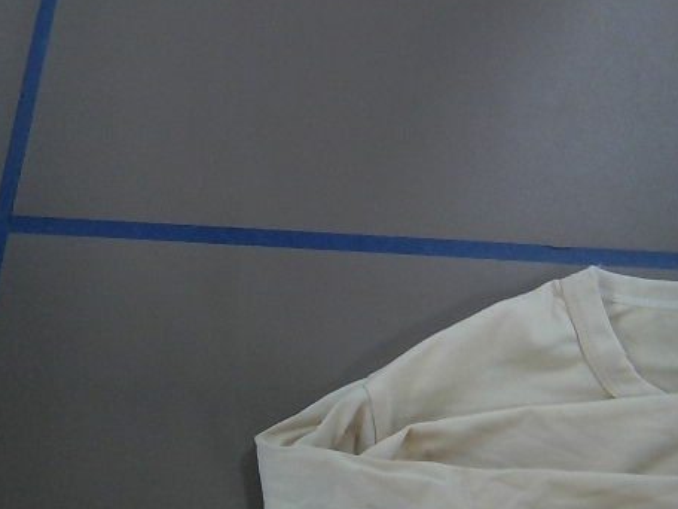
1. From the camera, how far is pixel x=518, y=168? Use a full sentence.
In camera coordinates, pixel x=518, y=168 has a depth of 396 mm.
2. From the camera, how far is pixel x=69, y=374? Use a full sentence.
In camera coordinates, pixel x=69, y=374 has a depth of 351 mm.
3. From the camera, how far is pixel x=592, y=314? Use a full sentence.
In camera coordinates, pixel x=592, y=314 has a depth of 359 mm.
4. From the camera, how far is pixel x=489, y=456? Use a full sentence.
In camera coordinates, pixel x=489, y=456 has a depth of 334 mm.
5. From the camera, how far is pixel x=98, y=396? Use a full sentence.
In camera coordinates, pixel x=98, y=396 has a depth of 347 mm.
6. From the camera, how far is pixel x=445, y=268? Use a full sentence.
In camera coordinates, pixel x=445, y=268 has a depth of 375 mm.
